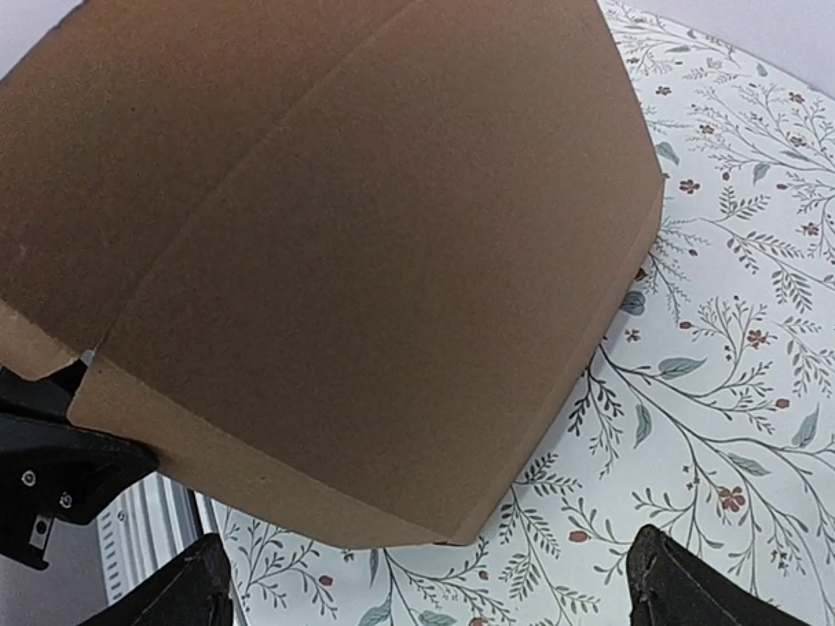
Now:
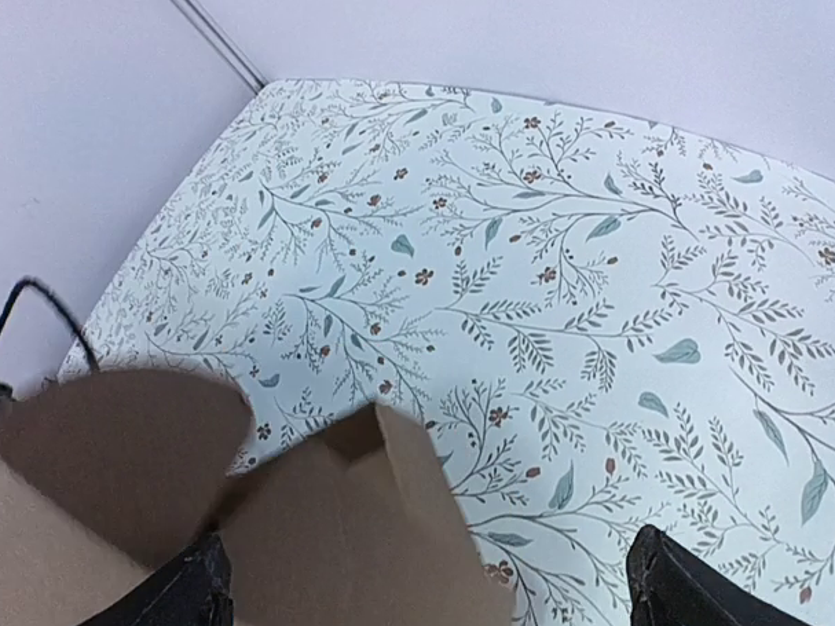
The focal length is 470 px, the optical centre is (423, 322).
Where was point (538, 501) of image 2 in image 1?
[782, 434]
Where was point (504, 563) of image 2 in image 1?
[738, 490]
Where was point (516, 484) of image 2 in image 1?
[765, 411]
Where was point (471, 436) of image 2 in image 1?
[727, 350]
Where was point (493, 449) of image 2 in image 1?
[747, 369]
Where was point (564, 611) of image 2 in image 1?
[783, 556]
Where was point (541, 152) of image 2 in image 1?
[806, 125]
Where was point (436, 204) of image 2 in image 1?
[703, 129]
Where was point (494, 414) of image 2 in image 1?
[753, 335]
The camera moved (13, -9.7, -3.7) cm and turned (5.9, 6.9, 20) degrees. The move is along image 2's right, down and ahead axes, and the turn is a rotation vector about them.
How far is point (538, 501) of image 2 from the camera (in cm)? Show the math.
Match in image 1: (782, 434)
Lens distortion: too large to triangulate
Estimated depth ≈ 27.8 cm
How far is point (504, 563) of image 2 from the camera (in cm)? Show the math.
Match in image 1: (738, 490)
Lens distortion: too large to triangulate
Estimated depth ≈ 26.9 cm
